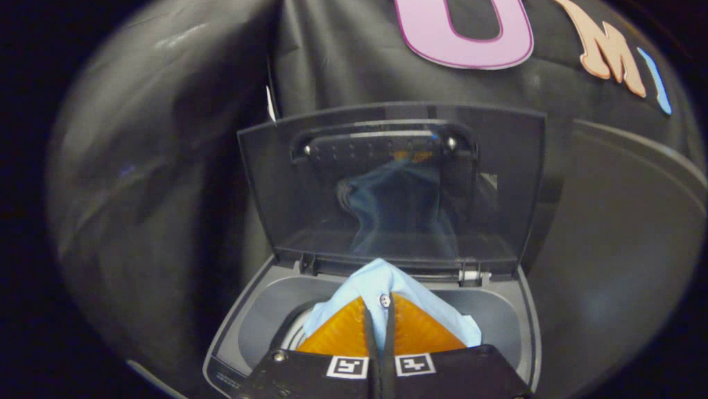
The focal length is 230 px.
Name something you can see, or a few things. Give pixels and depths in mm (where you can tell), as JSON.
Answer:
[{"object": "light blue garment", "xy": [384, 278]}, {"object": "washing machine", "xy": [530, 341], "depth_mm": 129}, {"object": "lid", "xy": [280, 181], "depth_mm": 272}]

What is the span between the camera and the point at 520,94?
29.6 cm

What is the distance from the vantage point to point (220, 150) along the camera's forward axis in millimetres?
350

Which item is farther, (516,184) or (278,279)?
(278,279)

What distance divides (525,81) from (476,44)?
0.123 meters

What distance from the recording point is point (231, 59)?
28.3 cm

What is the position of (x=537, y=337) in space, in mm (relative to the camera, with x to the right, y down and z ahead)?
(176, 160, 125)

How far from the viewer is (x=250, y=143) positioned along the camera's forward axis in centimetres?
26.0

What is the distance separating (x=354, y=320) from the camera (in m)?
0.101

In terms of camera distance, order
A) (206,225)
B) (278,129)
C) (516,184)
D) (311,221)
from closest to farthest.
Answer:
(516,184) < (278,129) < (311,221) < (206,225)

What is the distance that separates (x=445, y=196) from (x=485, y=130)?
8.8 cm

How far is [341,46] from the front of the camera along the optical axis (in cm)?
35.7

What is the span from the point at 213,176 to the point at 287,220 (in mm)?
185

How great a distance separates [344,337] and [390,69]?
45.8 centimetres

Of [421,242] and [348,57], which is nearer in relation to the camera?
[421,242]

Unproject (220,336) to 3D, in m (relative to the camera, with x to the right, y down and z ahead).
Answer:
(-0.181, 0.195, 0.199)

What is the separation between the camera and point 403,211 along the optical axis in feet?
0.802

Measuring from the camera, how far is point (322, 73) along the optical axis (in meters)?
0.392
